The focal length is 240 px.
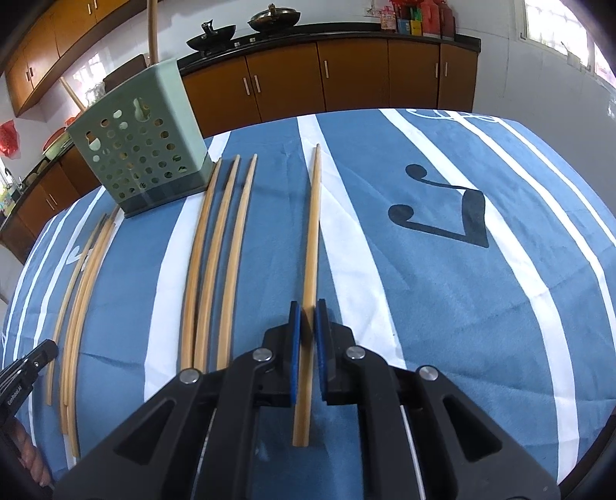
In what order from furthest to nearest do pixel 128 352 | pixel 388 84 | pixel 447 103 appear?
pixel 447 103, pixel 388 84, pixel 128 352

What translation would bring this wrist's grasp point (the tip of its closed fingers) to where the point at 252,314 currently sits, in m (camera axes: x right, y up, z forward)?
(-0.034, -0.002, 0.007)

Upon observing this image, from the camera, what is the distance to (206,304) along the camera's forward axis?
13.9cm

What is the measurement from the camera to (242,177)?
23.2cm

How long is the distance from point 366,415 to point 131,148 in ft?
0.875

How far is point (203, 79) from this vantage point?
0.926m

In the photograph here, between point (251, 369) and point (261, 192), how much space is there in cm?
17.2

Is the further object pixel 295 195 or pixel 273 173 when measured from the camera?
pixel 273 173

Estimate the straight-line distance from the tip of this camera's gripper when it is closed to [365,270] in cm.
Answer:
4.6

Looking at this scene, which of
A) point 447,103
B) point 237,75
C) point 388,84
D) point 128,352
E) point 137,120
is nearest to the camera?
point 128,352

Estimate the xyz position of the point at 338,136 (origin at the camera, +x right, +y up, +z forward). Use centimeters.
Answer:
(3.9, 14.1, 26.5)

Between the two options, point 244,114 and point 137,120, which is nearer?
point 137,120

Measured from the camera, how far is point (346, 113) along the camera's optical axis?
0.316 meters

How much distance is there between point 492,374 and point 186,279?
0.212m

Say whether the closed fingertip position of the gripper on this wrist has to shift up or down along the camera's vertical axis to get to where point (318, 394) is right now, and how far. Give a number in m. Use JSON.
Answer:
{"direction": "down", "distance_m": 0.036}

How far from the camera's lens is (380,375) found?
6.4 centimetres

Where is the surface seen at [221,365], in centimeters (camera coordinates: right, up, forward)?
(-4.7, -6.4, 11.4)

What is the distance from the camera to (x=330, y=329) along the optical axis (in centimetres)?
9.4

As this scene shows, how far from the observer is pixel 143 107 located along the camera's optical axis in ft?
0.464

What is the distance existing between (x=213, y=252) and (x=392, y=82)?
4.924ft

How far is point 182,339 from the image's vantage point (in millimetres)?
125

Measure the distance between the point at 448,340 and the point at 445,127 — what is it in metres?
0.310

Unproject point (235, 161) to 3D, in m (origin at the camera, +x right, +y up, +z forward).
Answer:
(-0.081, 0.101, 0.245)

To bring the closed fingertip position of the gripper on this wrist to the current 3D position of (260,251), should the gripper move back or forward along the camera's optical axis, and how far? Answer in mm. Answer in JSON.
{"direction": "forward", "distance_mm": 37}

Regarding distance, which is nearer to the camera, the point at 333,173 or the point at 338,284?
the point at 338,284

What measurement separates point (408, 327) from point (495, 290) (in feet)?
0.233

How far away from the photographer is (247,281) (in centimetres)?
15.1
